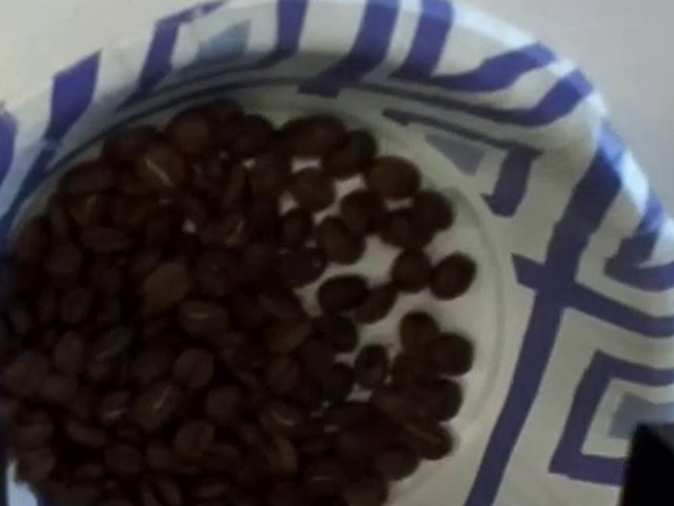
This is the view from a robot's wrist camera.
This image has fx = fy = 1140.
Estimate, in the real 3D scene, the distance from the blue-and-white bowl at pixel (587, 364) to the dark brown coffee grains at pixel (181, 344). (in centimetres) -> Close to 7.5 centimetres.
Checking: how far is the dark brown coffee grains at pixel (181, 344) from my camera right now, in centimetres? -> Looks like 22.3 centimetres.
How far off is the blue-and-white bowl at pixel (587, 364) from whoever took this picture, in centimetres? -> Approximately 22.5 centimetres.
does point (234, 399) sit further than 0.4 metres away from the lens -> no
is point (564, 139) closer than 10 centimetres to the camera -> no
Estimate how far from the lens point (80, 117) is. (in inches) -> The camera is 7.0 inches from point (80, 117).
